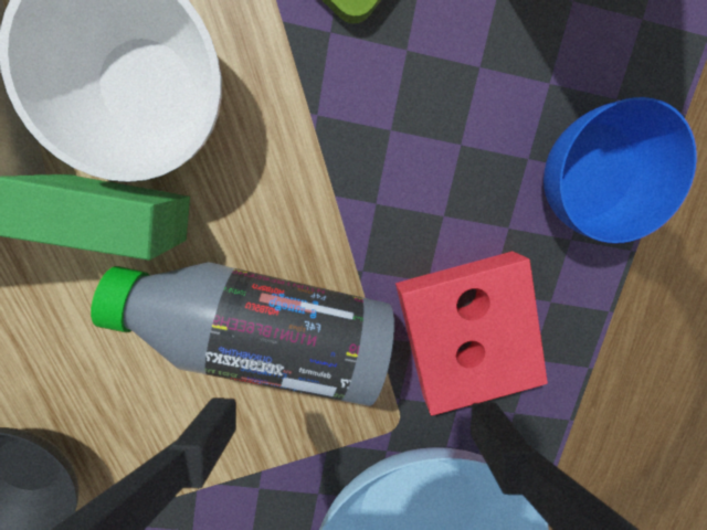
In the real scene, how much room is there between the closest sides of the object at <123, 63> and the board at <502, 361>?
About 12 cm
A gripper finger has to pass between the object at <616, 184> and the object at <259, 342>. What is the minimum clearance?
About 10 cm
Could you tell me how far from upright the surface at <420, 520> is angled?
About 90 deg
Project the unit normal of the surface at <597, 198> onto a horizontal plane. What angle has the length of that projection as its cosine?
About 90 deg
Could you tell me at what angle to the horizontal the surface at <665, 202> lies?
About 85 deg
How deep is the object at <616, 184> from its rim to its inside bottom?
About 3 cm
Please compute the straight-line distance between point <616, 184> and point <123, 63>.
About 26 cm
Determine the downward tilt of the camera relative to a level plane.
About 75 deg
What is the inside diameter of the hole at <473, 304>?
About 2 cm
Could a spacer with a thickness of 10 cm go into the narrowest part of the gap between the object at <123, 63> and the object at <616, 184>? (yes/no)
Yes
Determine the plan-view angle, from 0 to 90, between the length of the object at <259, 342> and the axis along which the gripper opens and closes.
About 14 deg
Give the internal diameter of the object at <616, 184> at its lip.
About 7 cm
